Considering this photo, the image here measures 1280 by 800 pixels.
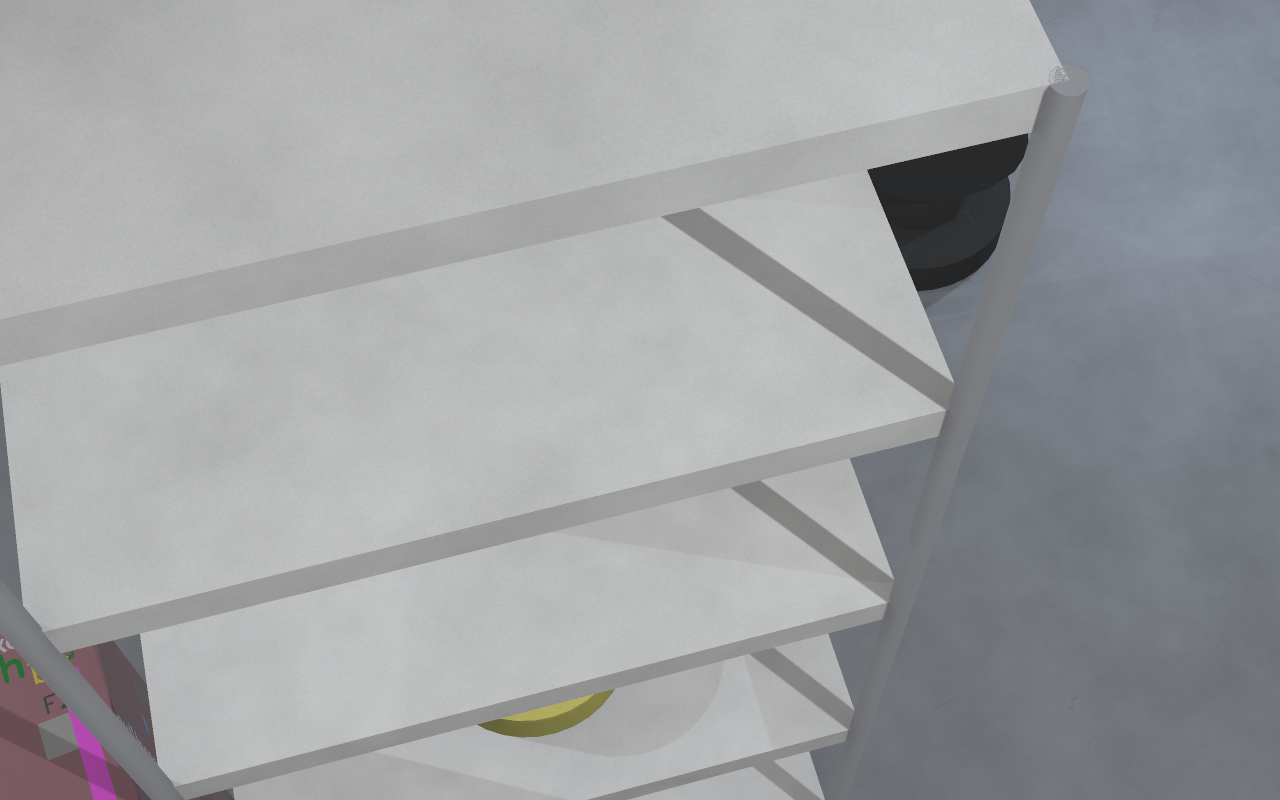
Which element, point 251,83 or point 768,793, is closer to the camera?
point 251,83

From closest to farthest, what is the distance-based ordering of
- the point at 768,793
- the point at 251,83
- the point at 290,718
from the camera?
the point at 251,83, the point at 290,718, the point at 768,793

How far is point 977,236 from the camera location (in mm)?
1113

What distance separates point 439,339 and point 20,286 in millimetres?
189

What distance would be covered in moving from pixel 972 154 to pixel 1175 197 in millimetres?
223

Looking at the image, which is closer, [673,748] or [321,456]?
[321,456]

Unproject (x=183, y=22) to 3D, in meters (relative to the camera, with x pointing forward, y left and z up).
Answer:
(0.411, 0.109, 0.090)

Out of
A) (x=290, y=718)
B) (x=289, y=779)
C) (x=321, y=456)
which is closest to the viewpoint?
(x=321, y=456)

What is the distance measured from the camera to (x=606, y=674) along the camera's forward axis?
0.661m

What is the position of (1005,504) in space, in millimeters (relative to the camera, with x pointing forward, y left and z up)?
(1059, -224, -64)

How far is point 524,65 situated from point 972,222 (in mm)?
755

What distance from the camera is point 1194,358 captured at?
3.636ft

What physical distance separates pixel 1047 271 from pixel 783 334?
634 mm

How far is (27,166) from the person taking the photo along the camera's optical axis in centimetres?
39.1

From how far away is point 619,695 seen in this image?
2.692 ft

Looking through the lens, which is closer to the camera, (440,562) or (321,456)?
(321,456)

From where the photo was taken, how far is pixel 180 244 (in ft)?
1.248

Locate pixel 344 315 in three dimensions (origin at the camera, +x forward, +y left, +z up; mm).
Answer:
(555, 95, 27)

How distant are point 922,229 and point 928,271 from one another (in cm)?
2.8

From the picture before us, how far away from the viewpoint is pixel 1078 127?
1198mm

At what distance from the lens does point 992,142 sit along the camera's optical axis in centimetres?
101.1

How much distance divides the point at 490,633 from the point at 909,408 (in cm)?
21.3

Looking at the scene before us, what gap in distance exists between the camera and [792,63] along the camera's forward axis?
1.324ft
